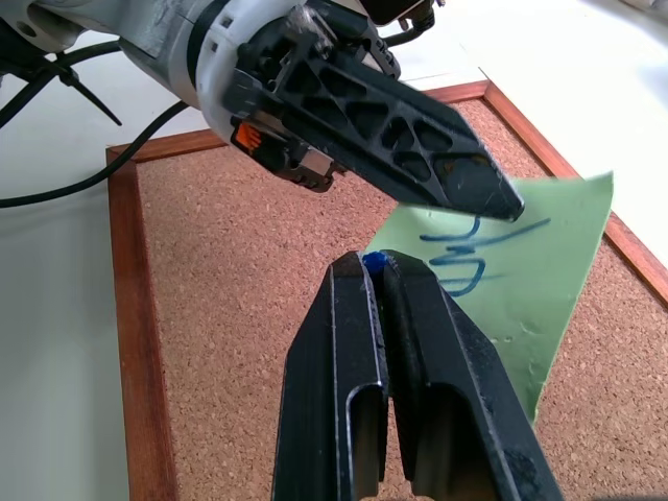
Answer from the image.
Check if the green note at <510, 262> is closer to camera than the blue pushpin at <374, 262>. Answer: No
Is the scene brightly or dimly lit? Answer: Brightly lit
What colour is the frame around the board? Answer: The frame is reddish-brown.
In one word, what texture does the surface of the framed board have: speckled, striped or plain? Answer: Speckled
